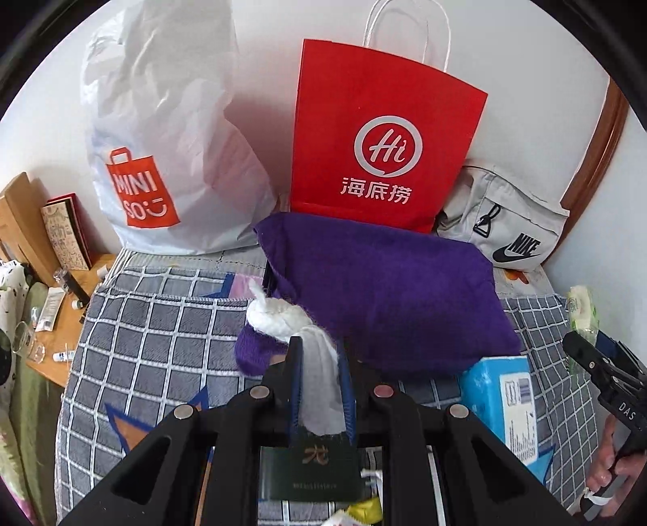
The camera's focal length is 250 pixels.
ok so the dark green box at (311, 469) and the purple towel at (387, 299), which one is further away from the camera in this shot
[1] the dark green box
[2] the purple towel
2
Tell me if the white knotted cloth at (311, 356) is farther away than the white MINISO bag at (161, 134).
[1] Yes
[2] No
2
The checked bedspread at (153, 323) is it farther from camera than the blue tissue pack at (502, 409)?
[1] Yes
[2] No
1
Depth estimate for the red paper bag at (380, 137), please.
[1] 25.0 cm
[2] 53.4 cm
1
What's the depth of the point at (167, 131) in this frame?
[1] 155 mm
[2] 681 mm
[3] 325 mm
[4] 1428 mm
1
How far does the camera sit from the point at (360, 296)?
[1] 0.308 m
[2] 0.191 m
1
